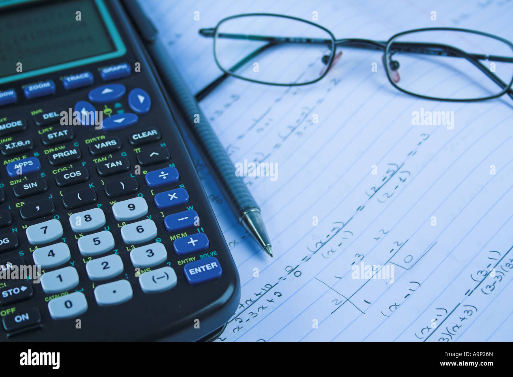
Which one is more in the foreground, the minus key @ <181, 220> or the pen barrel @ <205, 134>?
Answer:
Looks like the minus key.
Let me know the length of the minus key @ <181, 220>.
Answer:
My estimate is 1.1 centimeters.
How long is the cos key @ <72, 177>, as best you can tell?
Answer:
Somewhere around 1.1 centimeters.
